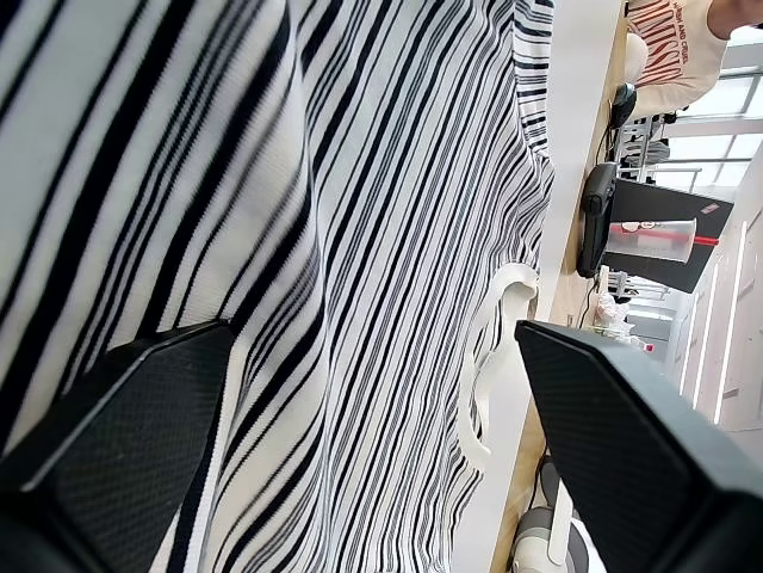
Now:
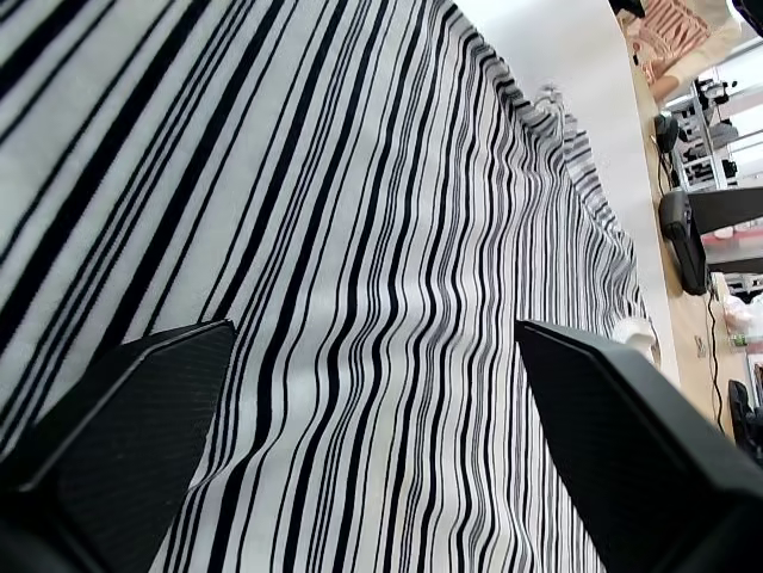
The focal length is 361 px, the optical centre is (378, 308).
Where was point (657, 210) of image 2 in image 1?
[585, 180]
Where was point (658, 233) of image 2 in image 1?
[577, 205]
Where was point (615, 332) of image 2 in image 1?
[498, 273]
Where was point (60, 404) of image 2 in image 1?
on the gripper
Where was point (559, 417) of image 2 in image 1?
on the gripper
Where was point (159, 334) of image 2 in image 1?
on the gripper
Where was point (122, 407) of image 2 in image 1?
on the gripper
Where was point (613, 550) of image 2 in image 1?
on the gripper
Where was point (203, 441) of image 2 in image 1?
on the gripper
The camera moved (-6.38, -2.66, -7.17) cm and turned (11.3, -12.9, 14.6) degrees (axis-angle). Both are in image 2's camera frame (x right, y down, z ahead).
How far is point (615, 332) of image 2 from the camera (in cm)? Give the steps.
Same point in image 1: (498, 273)
Lens distortion: small
Corrected for the turn = (498, 273) rotated by (-11.3, 12.9, -14.6) degrees = (590, 301)
Parallax in y = 301 - 332 = -31 px
Pixels from centre = 301 - 308 = -7 px
Depth = (focal length * move down - pixels from centre * move ahead) / parallax = (361 * (-2.66) - (-7) * (-7.17)) / (-31) = (-960.26 - 50.19) / (-31) = -1010.45 / (-31) = 32.6 cm
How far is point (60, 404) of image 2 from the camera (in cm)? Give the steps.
Same point in image 1: it moves with the camera, so can't triangulate
Depth: about 5.8 cm
